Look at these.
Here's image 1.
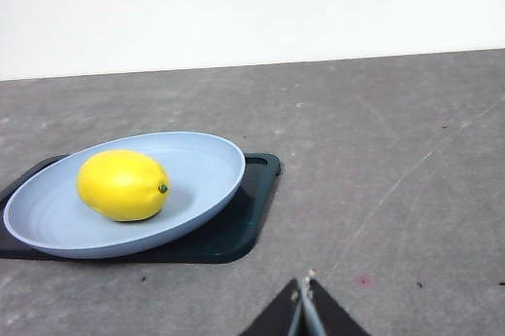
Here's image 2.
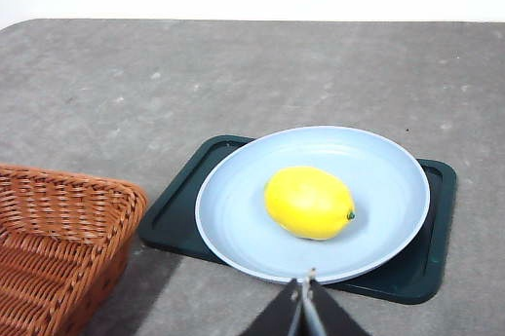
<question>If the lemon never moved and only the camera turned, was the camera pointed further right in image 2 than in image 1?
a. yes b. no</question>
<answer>b. no</answer>
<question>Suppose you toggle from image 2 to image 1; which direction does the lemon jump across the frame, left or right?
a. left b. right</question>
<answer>a. left</answer>
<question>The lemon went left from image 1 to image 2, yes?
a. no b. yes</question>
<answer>a. no</answer>
